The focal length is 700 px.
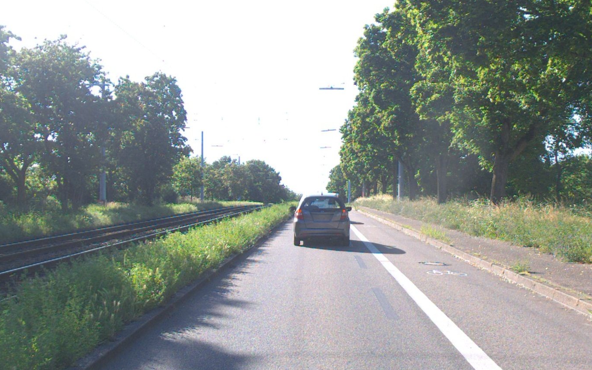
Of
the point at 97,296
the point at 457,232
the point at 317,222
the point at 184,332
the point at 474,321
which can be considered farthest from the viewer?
the point at 457,232

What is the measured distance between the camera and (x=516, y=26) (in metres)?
17.0

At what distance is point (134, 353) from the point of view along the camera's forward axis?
21.8 feet

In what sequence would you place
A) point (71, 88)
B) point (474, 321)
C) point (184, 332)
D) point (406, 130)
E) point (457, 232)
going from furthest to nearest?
point (71, 88), point (406, 130), point (457, 232), point (474, 321), point (184, 332)

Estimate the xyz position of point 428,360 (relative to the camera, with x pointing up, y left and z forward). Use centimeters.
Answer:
(-151, -120, 625)

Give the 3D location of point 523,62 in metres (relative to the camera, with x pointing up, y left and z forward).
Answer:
(3.12, -6.07, 18.44)

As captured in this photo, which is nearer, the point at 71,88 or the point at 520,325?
the point at 520,325

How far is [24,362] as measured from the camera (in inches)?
192

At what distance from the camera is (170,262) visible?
9344 millimetres

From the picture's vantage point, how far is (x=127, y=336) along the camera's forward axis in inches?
272

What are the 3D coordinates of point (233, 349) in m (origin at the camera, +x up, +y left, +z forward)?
(-1.53, 0.61, 6.86)

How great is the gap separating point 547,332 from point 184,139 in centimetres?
6914

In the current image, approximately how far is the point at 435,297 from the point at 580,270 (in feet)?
13.0

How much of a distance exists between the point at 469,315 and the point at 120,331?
4361mm

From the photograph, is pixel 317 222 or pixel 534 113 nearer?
pixel 317 222

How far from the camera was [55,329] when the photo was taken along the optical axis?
5480 mm

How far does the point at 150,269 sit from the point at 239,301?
1.44 m

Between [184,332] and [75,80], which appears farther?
[75,80]

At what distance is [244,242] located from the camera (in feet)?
54.0

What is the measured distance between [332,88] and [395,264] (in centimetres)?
3071

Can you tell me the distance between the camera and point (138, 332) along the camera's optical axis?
23.8ft

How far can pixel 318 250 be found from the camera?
18.5 metres

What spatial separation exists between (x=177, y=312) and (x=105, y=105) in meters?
43.7
